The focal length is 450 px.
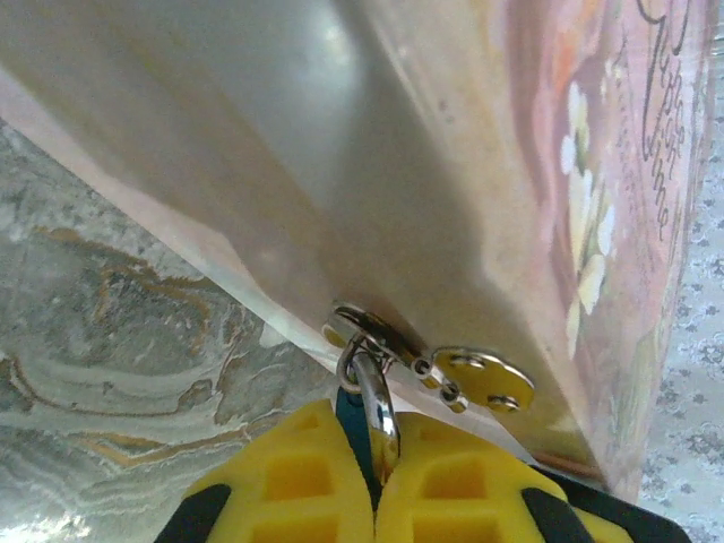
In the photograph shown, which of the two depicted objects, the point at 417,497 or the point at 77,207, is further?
the point at 77,207

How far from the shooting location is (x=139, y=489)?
0.344 ft

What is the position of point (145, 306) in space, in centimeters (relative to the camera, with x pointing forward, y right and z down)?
(10.1, -5.1, 0.8)

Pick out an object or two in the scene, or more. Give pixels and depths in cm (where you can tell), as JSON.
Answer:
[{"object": "padlock", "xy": [354, 422], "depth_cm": 8.2}, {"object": "gold round zip tag", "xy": [481, 377]}, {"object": "pink illustrated pouch", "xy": [475, 170]}]

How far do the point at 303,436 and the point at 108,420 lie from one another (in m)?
0.05

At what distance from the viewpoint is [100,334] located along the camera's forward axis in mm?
95

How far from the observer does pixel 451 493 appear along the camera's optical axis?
6.9 cm

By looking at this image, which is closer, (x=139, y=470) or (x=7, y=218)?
(x=7, y=218)

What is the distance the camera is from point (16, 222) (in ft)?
0.27

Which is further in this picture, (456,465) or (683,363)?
(683,363)

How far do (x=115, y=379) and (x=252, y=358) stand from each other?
0.04m

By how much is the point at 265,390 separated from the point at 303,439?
0.187 ft

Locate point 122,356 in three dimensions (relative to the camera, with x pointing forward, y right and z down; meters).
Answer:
(0.099, -0.055, 0.019)

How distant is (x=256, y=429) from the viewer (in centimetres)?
12.9

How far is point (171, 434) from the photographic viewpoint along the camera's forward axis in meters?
0.11

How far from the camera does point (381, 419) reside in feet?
0.25

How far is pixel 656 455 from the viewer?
59.0 centimetres

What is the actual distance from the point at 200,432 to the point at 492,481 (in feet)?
0.27
